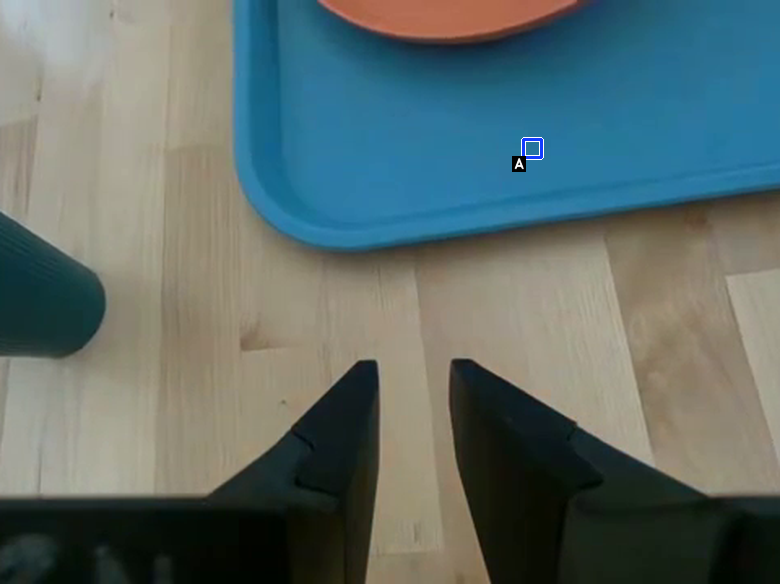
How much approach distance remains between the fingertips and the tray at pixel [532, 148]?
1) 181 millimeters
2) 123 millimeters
1

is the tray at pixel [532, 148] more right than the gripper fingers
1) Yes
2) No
1

